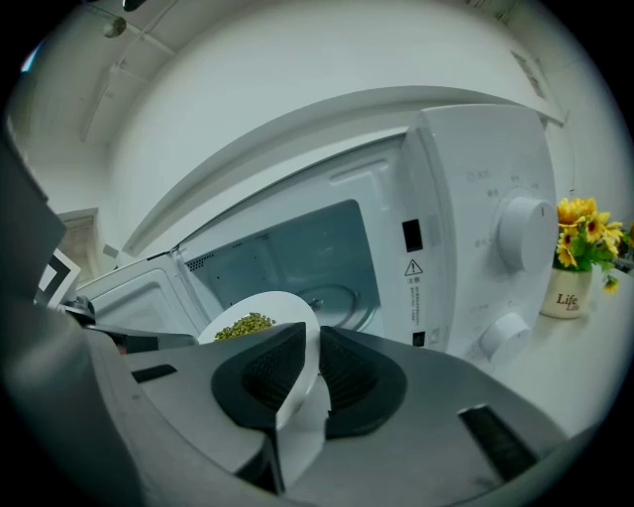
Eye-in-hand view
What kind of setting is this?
It is an indoor room with white walls and a microwave with its door open.
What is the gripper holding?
A white dish with small green pieces in it.
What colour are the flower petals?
The petals are yellow.
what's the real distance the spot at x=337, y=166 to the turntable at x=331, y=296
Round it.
27 centimeters.
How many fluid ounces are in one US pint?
There are 16 US fluid ounces in one US pint.
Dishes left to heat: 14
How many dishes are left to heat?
14 dishes
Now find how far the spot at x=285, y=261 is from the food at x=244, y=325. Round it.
31 centimeters.
